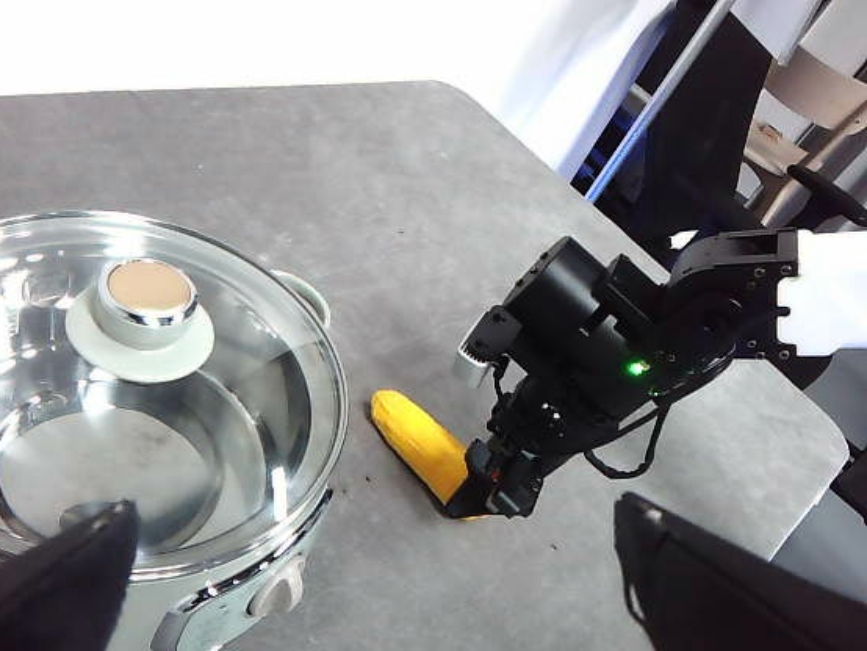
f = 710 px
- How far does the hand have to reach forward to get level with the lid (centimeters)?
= 28.4
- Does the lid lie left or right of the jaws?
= left
